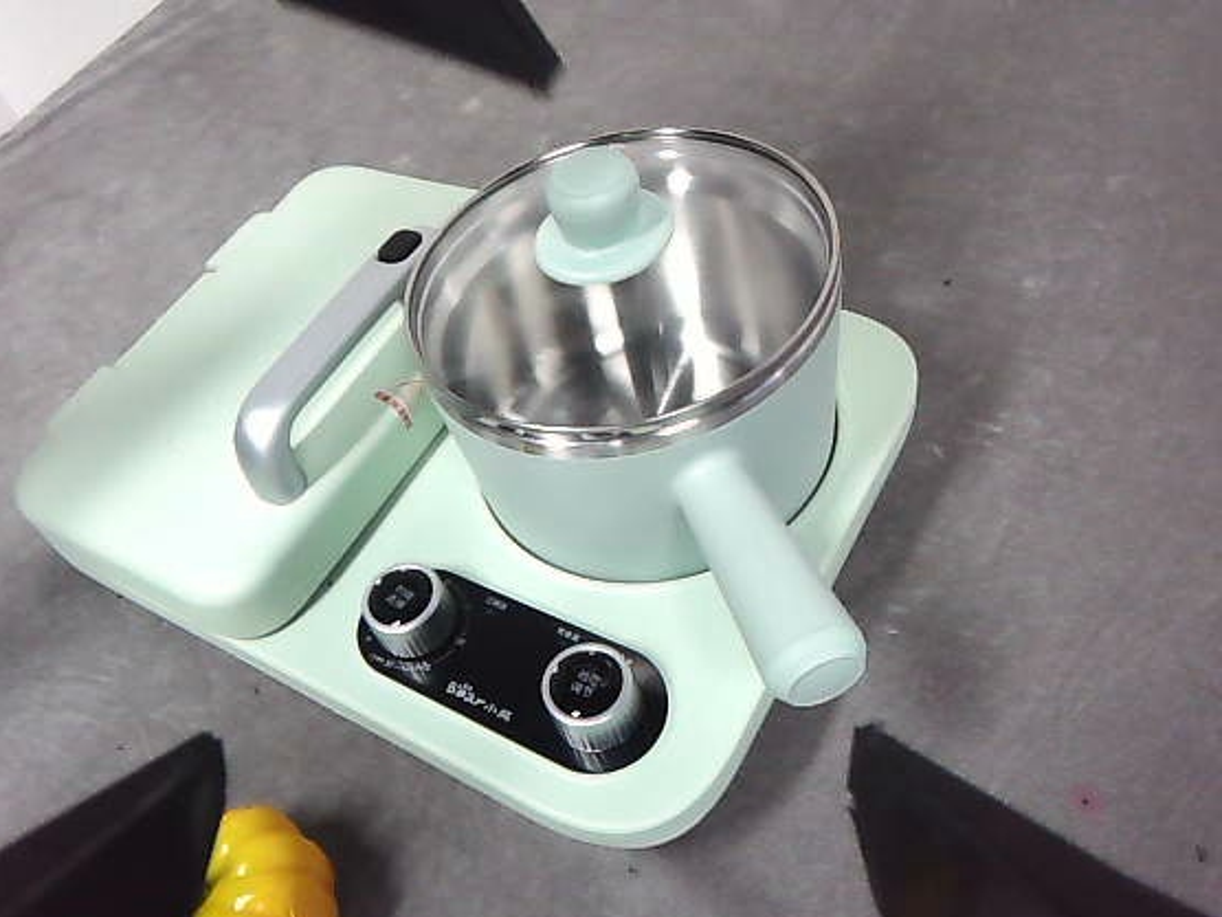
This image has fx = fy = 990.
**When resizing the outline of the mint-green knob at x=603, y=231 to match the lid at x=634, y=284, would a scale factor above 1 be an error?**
no

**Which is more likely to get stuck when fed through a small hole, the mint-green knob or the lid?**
the lid

